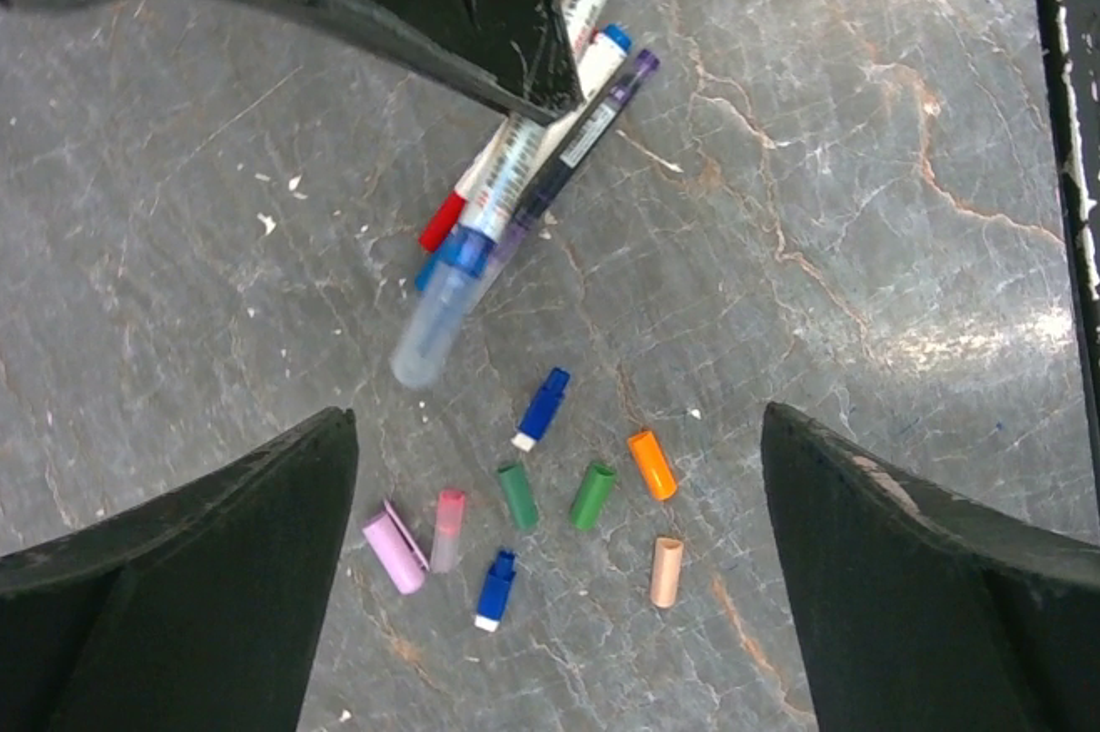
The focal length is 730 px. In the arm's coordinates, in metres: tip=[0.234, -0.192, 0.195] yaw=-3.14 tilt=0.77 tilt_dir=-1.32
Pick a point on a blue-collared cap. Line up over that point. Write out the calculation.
Blue-collared cap: pixel (504, 569)
Going straight down, the gripper lands at: (656, 318)
Offset right in the image ~ -0.071 m
Offset up in the image ~ -0.123 m
Image right, in the arm's axes = (cos(yaw), sin(yaw)) = (cos(-3.14), sin(-3.14)) = (-1.000, -0.002)
Image up, in the arm's axes = (-sin(yaw), cos(yaw)) = (0.002, -1.000)
Move = offset right * image right + offset up * image up = -0.071 * (-1.000, -0.002) + (-0.123) * (0.002, -1.000) = (0.071, 0.123) m
New position = tip + move = (0.234, -0.192) + (0.071, 0.123) = (0.305, -0.069) m
Length of the move = sqrt(0.071**2 + 0.123**2) = 0.142 m
Lined up before moving (within 0.02 m)? 0.142 >= 0.02, so no
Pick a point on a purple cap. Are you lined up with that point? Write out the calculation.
Purple cap: pixel (390, 538)
Going straight down, the gripper lands at: (656, 318)
Offset right in the image ~ -0.124 m
Offset up in the image ~ -0.107 m
Image right, in the arm's axes = (cos(yaw), sin(yaw)) = (cos(-3.14), sin(-3.14)) = (-1.000, -0.002)
Image up, in the arm's axes = (-sin(yaw), cos(yaw)) = (0.002, -1.000)
Move = offset right * image right + offset up * image up = -0.124 * (-1.000, -0.002) + (-0.107) * (0.002, -1.000) = (0.124, 0.107) m
New position = tip + move = (0.234, -0.192) + (0.124, 0.107) = (0.358, -0.085) m
Length of the move = sqrt(0.124**2 + 0.107**2) = 0.164 m
Lined up (within 0.02 m)? 0.164 >= 0.02, so no
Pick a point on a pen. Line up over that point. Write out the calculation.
Pen: pixel (557, 172)
Going straight down, the gripper lands at: (656, 318)
Offset right in the image ~ -0.043 m
Offset up in the image ~ 0.065 m
Image right, in the arm's axes = (cos(yaw), sin(yaw)) = (cos(-3.14), sin(-3.14)) = (-1.000, -0.002)
Image up, in the arm's axes = (-sin(yaw), cos(yaw)) = (0.002, -1.000)
Move = offset right * image right + offset up * image up = -0.043 * (-1.000, -0.002) + 0.065 * (0.002, -1.000) = (0.043, -0.065) m
New position = tip + move = (0.234, -0.192) + (0.043, -0.065) = (0.277, -0.257) m
Length of the move = sqrt(0.043**2 + (-0.065)**2) = 0.078 m
Lined up before moving (within 0.02 m)? 0.078 >= 0.02, so no
